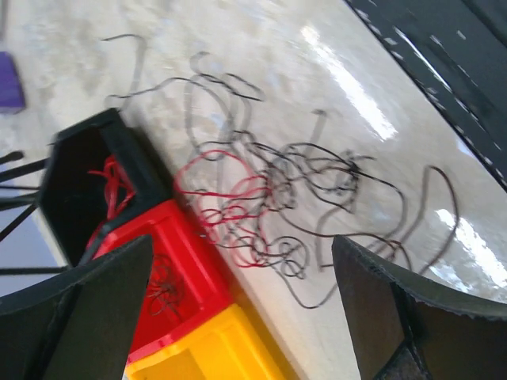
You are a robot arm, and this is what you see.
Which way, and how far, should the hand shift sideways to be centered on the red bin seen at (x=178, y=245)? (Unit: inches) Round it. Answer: left: 3 inches
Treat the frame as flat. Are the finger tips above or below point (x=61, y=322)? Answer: above
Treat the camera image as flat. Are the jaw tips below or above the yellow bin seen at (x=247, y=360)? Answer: above
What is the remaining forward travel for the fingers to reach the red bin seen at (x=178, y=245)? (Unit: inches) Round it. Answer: ~3 inches
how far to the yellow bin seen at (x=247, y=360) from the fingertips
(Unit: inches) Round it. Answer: ~7 inches
